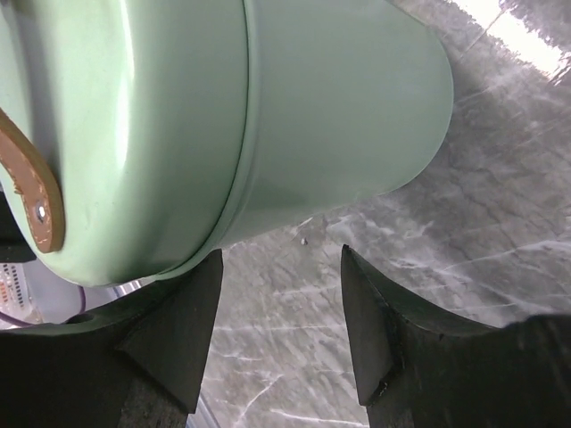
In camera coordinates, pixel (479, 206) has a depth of 0.17 m.
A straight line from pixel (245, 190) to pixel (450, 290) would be 0.15 m long.
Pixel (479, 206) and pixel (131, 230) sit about 0.16 m from each other.
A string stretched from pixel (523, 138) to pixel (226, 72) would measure 0.15 m.
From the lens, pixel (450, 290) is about 0.19 m away.
